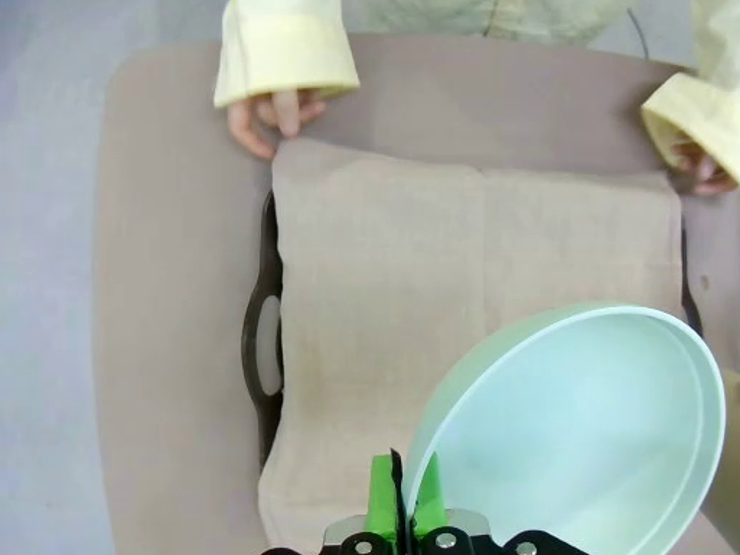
Operator: What's the depth to the mint bowl near (577, 436)?
(A) 10.1 in
(B) 6.5 in
Robot: (B) 6.5 in
Operator: Report the depth value at point (124, 199).
(A) 18.0 in
(B) 9.9 in
Robot: (A) 18.0 in
Operator: How far is it from point (22, 336) over to the mint bowl near (577, 436)?
(A) 32.3 in
(B) 63.0 in
Robot: (B) 63.0 in
Operator: is point (620, 476) nearer to camera compared to point (22, 336)
(A) Yes
(B) No
Robot: (A) Yes
